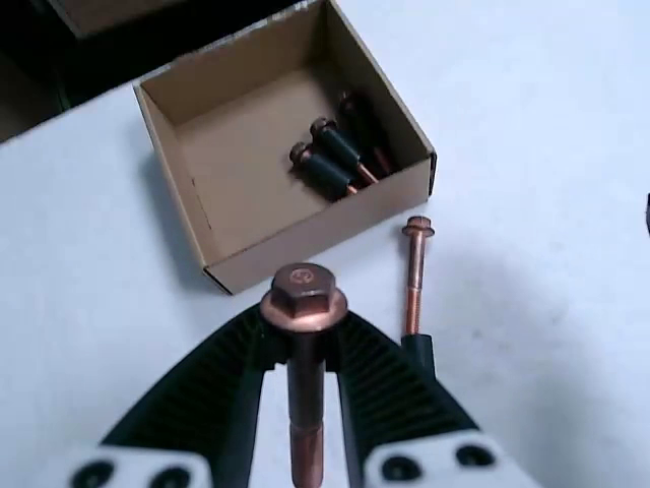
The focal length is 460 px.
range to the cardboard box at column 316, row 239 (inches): 11
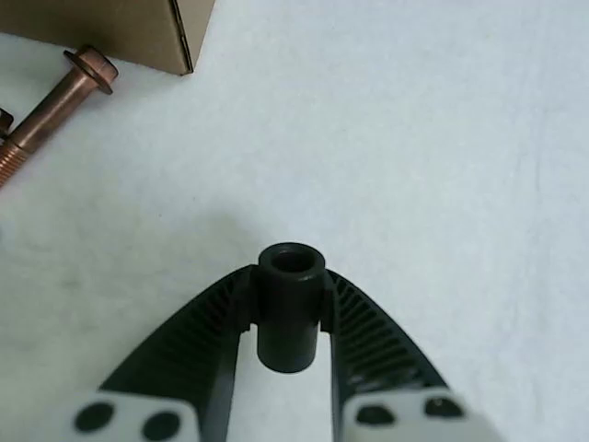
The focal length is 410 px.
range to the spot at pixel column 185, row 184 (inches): 7
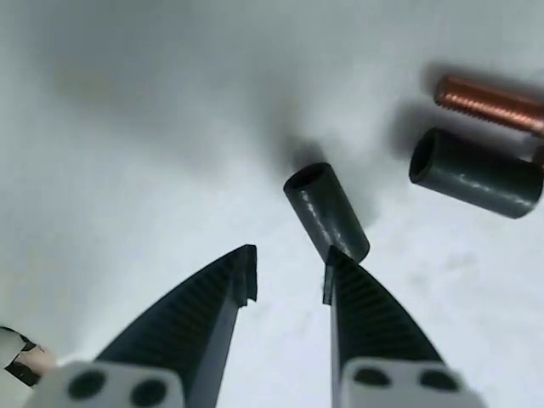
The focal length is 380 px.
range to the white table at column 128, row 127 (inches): 5
